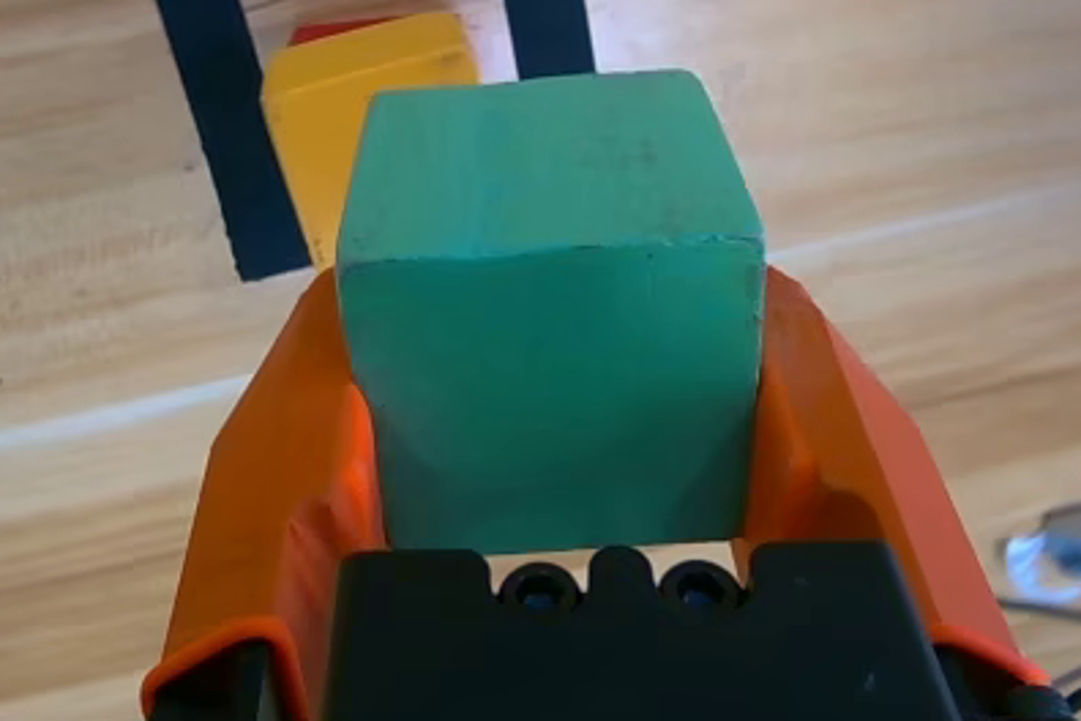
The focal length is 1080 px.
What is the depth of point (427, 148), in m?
0.12
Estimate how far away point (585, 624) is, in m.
0.07
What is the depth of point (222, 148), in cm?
27.2
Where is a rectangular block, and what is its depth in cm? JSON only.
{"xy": [552, 233], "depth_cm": 10.7}
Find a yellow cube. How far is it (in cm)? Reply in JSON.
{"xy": [323, 83], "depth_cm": 21.0}
